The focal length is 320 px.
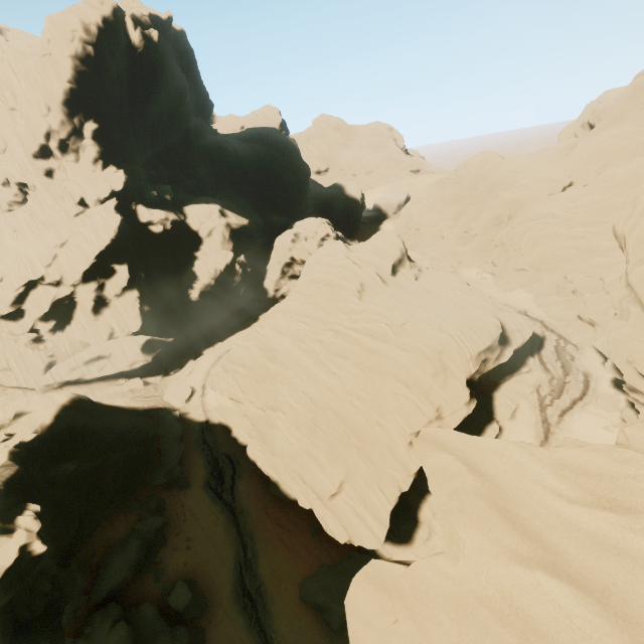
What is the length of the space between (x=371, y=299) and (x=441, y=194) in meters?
41.5

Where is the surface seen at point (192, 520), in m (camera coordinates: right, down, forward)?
(-10.85, 16.67, 27.02)

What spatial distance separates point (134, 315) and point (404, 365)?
34.9m

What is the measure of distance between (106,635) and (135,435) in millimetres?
12518

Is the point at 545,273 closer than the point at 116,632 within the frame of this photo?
No

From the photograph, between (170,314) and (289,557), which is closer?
(289,557)

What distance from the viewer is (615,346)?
21703mm

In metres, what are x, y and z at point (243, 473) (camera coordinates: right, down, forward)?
(-7.54, 14.45, 30.72)

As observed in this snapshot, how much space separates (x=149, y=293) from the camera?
139 ft

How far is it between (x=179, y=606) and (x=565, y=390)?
35.5 meters

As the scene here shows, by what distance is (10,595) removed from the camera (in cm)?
1117

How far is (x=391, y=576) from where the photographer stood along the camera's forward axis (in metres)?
8.02

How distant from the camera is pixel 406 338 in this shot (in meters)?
27.1

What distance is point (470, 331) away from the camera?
27.6 metres

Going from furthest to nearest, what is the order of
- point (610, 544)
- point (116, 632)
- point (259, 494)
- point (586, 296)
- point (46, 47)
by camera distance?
point (46, 47), point (586, 296), point (259, 494), point (116, 632), point (610, 544)

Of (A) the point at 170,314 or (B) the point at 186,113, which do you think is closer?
(A) the point at 170,314

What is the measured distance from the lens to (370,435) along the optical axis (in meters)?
24.6

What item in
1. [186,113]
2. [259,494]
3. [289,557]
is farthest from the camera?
[186,113]

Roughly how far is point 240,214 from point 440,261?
3526 cm

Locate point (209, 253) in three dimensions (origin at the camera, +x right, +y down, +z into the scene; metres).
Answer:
(-16.92, -10.40, 48.56)

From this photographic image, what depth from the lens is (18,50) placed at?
43.7 m

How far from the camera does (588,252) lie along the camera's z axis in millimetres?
36844

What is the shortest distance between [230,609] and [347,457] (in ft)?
44.2
